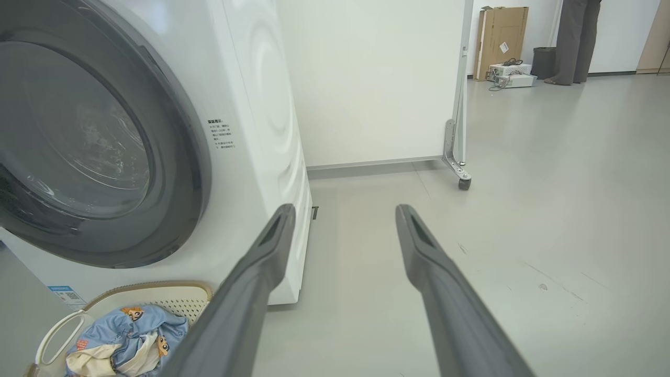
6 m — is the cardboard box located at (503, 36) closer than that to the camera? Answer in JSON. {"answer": true}
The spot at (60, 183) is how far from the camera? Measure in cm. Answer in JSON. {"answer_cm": 45.3}
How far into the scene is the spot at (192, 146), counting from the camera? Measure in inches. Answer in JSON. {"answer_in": 13.8}
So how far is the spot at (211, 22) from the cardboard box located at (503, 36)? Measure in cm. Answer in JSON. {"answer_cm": 301.9}
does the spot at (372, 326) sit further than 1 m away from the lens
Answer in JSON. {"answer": false}
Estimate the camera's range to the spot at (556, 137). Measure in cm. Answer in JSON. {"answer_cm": 125.0}
